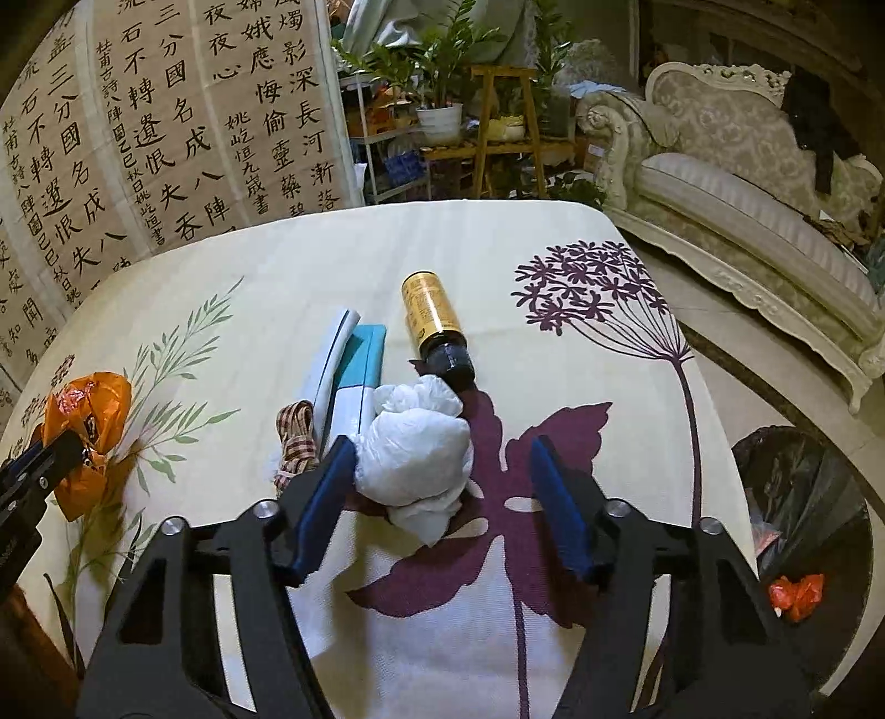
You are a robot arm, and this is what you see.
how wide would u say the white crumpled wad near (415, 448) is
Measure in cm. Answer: The white crumpled wad near (415, 448): about 3.9 cm.
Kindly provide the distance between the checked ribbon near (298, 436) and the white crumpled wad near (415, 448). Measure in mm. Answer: It comes to 56 mm.
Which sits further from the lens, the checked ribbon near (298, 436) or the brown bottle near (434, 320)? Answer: The brown bottle is more distant.
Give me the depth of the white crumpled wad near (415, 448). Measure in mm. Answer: Roughly 103 mm.
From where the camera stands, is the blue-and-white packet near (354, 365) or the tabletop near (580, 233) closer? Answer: Going with the blue-and-white packet.
